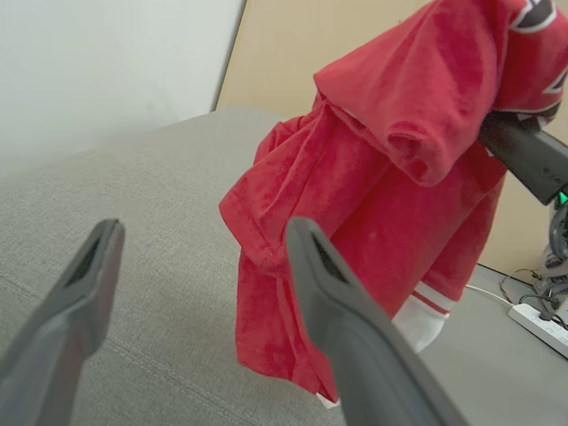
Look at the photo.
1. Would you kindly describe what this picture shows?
A piece of red fabric with white and dark details hangs from a dark gripper on the right, with the two fingers of another gripper in the foreground.
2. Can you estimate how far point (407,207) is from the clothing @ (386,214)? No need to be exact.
About 1 cm
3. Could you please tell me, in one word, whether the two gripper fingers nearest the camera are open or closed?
Open
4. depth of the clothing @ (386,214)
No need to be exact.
About 22 cm
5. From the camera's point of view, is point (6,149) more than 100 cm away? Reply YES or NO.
NO
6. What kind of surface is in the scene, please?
A grey, fabric-like surface
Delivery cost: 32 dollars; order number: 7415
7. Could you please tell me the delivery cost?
The delivery cost is 32 dollars.
